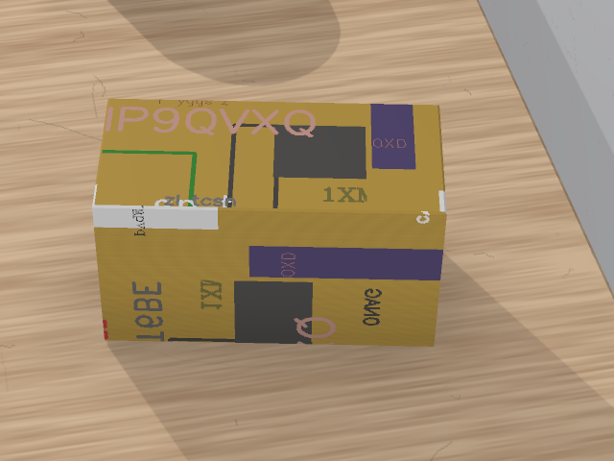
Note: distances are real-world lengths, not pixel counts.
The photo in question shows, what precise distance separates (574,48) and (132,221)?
1.014ft

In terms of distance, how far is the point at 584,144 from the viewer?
85.9 cm

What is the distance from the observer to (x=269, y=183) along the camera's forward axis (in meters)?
0.636

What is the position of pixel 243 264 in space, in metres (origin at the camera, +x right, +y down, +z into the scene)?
(-0.024, 0.013, 0.645)

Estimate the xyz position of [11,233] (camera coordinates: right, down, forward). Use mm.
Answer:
(-121, 1, 718)

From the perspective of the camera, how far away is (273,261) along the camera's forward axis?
25.36 inches

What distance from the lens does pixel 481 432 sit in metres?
0.646

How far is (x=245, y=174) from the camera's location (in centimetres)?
63.9

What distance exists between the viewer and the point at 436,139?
0.655 metres

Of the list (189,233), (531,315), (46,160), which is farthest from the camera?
(46,160)

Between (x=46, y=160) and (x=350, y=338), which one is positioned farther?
(x=46, y=160)

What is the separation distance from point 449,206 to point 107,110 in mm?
156

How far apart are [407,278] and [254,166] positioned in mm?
70

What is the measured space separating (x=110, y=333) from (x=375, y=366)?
0.102m

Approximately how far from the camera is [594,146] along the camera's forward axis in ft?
2.772

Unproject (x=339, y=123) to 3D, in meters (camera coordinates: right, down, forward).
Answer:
(0.012, -0.040, 0.661)

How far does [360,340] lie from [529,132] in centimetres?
15.0

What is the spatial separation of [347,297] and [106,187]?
0.100 m

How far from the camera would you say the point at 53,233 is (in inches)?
28.27

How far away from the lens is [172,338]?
67.4 centimetres

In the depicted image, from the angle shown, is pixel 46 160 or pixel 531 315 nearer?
pixel 531 315

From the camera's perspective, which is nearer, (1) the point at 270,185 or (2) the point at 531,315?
(1) the point at 270,185

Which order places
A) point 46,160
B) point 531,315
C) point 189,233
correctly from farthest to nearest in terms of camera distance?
point 46,160 > point 531,315 > point 189,233
